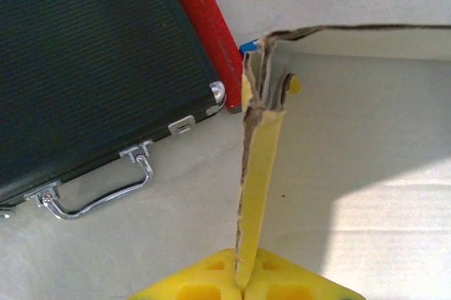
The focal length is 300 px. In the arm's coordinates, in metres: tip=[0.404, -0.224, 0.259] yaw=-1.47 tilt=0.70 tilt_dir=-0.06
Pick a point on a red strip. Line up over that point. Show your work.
Red strip: pixel (204, 22)
Going straight down, the gripper lands at: (214, 237)
Gap right in the picture ≈ -0.015 m
Gap up in the picture ≈ 0.225 m
Picture right, in the arm's axes = (cos(yaw), sin(yaw)) = (cos(-1.47), sin(-1.47)) = (0.101, -0.995)
Picture up, in the arm's axes = (-sin(yaw), cos(yaw)) = (0.995, 0.101)
Move = gap right × picture right + gap up × picture up = -0.015 × (0.101, -0.995) + 0.225 × (0.995, 0.101) = (0.222, 0.038) m
Target = tip + move = (0.404, -0.224) + (0.222, 0.038) = (0.626, -0.186) m
Length of the move = √(0.222² + 0.038²) = 0.225 m
Lined up already (within 0.02 m)? 0.225 ≥ 0.02, so no
